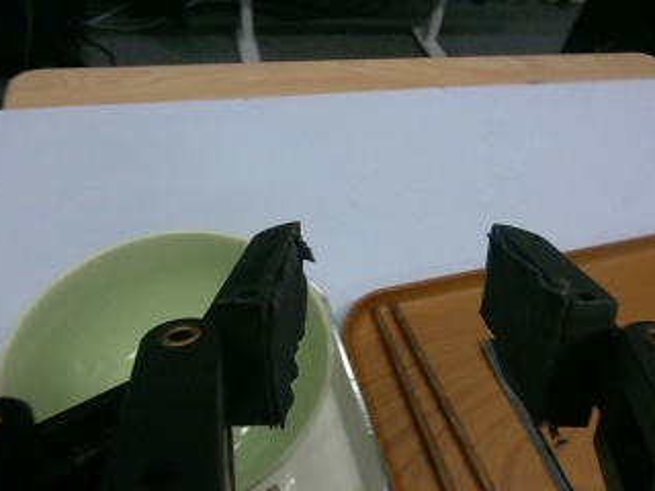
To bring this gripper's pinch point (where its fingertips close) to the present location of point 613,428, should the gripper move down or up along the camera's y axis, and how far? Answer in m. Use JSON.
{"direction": "down", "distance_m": 0.021}

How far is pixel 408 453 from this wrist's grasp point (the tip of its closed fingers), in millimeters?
141

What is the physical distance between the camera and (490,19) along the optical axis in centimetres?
203.0

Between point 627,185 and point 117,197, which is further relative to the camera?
point 627,185

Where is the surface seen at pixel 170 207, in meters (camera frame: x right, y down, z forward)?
(-0.106, -0.026, 0.310)

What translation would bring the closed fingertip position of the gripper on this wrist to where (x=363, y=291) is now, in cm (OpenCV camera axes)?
(0.6, 2.1, 16.6)

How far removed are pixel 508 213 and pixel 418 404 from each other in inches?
7.06

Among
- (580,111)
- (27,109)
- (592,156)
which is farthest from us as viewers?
(580,111)

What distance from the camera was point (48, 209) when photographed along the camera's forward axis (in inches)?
11.75

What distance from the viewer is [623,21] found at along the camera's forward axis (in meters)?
1.258

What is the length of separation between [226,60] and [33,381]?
5.268 ft

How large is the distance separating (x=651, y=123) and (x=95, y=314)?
536 millimetres

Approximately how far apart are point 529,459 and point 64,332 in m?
0.225

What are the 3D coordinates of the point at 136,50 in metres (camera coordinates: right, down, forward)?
(-0.663, -0.680, 1.579)

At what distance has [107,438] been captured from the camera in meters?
0.067

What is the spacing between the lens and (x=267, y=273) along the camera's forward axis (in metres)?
0.083

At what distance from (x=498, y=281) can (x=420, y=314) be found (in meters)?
0.178

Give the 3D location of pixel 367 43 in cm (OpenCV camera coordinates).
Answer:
(16.0, -80.3, 175.8)

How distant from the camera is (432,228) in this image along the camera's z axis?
32.0 centimetres

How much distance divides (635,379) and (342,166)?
12.06 inches

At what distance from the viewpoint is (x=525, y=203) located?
1.140 ft

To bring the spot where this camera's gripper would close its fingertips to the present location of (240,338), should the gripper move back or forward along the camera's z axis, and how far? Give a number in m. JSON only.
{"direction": "back", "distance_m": 0.037}

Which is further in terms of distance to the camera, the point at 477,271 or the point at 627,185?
the point at 627,185

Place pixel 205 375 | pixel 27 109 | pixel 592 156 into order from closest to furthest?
pixel 205 375 → pixel 27 109 → pixel 592 156

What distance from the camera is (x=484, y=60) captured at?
1.759ft

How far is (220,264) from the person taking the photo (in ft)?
0.717

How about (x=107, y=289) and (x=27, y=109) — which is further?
(x=27, y=109)
